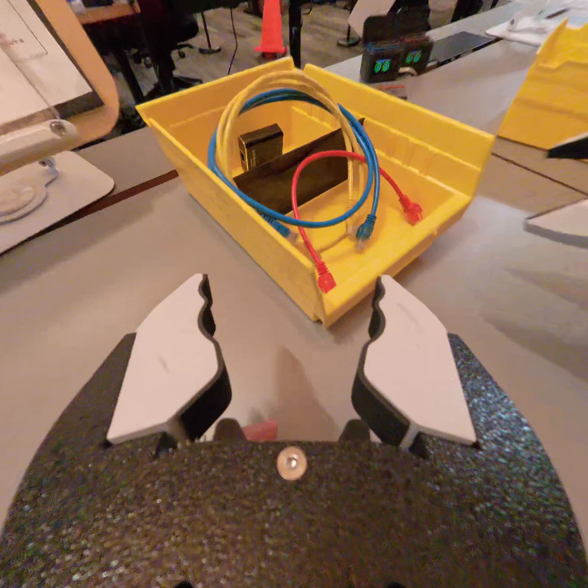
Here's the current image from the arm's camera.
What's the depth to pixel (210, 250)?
28.9 centimeters.

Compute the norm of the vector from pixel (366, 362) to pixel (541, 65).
50.8 centimeters.

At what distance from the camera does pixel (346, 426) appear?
6.2 centimeters.

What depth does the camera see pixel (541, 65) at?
32.5 centimeters.

